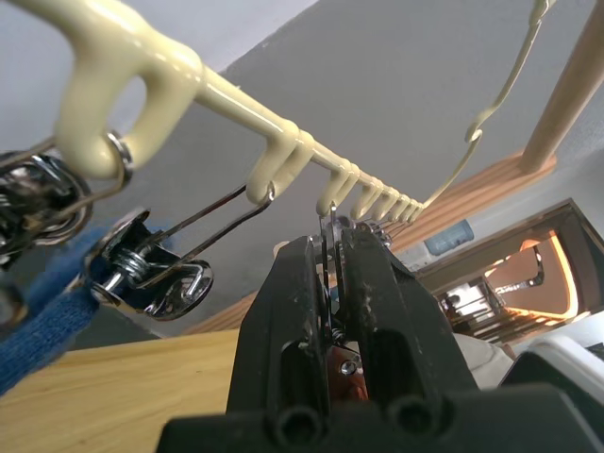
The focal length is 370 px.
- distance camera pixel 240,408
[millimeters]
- The depth is 61 mm.
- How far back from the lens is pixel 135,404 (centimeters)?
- Around 33.0 cm.
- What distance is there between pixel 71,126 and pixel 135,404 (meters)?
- Around 0.337 m.
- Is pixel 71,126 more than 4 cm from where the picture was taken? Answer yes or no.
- Yes
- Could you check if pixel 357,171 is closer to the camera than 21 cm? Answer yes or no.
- Yes
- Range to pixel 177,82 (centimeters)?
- It's roughly 6.7 cm from the lens.
